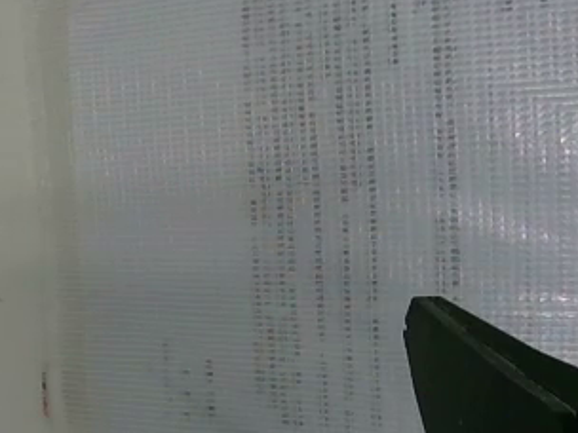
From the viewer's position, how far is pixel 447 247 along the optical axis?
27.0 cm

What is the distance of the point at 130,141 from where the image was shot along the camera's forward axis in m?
0.306

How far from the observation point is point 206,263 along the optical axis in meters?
0.298

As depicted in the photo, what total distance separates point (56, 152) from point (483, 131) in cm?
17.6

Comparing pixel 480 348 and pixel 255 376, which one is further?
pixel 255 376

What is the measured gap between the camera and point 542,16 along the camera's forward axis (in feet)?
0.843

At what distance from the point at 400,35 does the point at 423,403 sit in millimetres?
164

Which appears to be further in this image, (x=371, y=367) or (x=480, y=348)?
(x=371, y=367)

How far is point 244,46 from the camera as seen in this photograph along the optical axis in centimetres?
28.8

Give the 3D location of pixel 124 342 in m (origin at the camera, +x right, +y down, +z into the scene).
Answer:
(-0.071, 0.054, 0.312)

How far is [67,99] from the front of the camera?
1.029ft

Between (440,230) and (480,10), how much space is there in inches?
3.03

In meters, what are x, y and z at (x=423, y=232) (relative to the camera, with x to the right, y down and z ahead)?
(0.047, 0.006, 0.272)

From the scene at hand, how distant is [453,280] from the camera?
0.887ft

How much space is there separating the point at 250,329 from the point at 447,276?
0.259 ft

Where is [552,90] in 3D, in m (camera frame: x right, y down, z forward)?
(0.087, -0.042, 0.257)

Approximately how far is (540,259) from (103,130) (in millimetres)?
178

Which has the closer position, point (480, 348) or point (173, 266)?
point (480, 348)

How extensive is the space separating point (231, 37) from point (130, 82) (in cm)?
4.8

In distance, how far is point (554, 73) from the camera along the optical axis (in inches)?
10.11

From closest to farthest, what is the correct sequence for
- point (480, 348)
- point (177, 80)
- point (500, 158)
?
point (480, 348)
point (500, 158)
point (177, 80)

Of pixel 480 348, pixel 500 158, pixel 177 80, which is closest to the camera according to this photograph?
pixel 480 348

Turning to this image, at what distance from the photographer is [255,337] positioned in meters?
0.294
